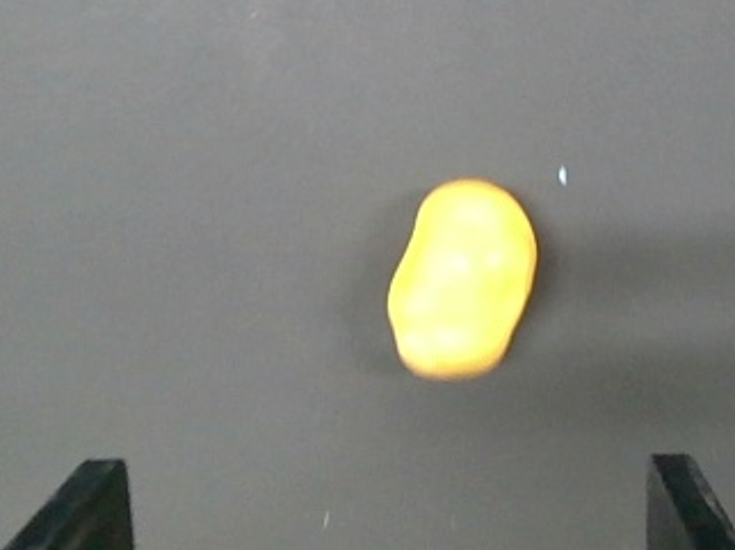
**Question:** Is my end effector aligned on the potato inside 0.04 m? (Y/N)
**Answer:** Y

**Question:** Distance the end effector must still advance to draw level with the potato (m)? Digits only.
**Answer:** 0.234

